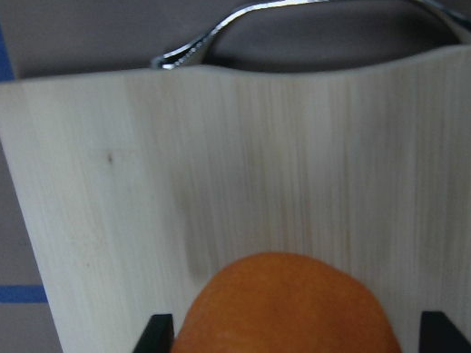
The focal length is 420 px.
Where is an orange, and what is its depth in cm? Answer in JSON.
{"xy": [284, 333], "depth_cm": 11.9}
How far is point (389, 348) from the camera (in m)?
0.135
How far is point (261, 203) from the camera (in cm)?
15.6
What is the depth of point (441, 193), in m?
0.144
